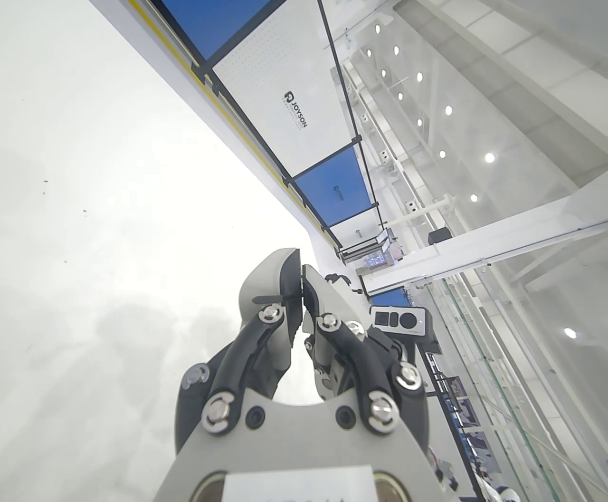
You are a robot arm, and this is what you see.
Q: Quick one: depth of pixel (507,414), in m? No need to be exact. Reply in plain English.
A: 3.7m from the camera.
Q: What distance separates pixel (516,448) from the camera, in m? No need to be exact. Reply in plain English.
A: I'd say 3.6m.
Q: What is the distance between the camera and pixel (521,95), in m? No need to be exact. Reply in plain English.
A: Maybe 2.8m.
